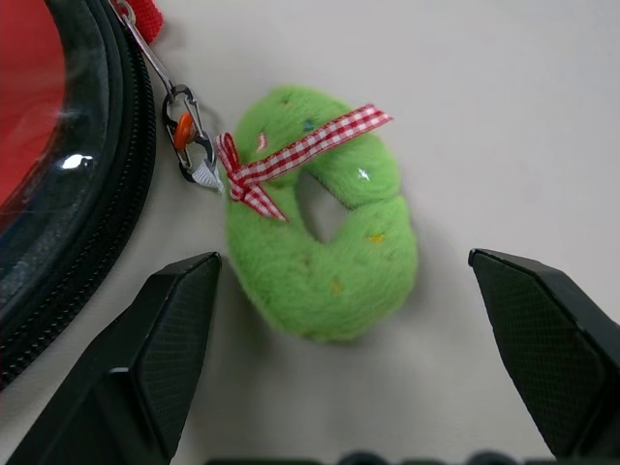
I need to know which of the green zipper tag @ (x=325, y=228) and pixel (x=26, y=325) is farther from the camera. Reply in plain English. The green zipper tag @ (x=325, y=228) is more distant.
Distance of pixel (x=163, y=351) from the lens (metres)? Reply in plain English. Roughly 0.067 m from the viewpoint.
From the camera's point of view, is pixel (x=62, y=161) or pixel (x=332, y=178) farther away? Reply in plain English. Farther: pixel (x=332, y=178)
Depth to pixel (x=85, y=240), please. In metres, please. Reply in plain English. Somewhere near 0.094 m.
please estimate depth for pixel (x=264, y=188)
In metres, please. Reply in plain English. Estimated at 0.108 m.
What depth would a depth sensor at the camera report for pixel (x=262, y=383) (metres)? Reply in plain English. It's about 0.101 m away.
